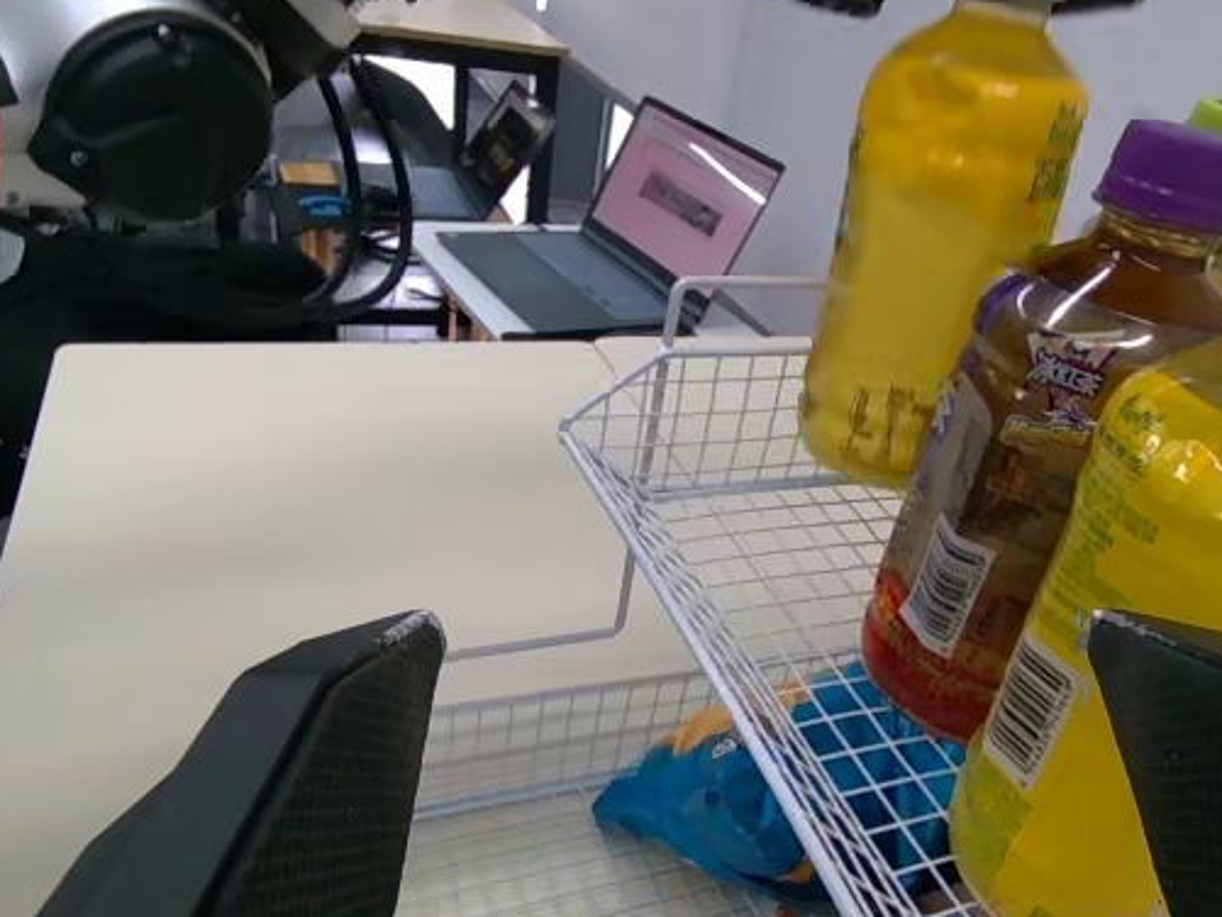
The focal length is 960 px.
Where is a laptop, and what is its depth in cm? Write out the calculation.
Position in the image: (679, 206)
Endpoints: (511, 307), (748, 148)
Size in the image = √((748 − 511)² + (307 − 148)²) = 285 px
True size ≈ 34.7 cm
Distance from the camera = focal length × true size / size in the image = 960 × 34.7 / 285 = 116.9 cm
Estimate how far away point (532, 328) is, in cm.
105.8
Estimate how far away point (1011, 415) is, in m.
0.22
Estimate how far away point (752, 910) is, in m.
0.36
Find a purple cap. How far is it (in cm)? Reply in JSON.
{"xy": [1184, 176], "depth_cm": 19.2}
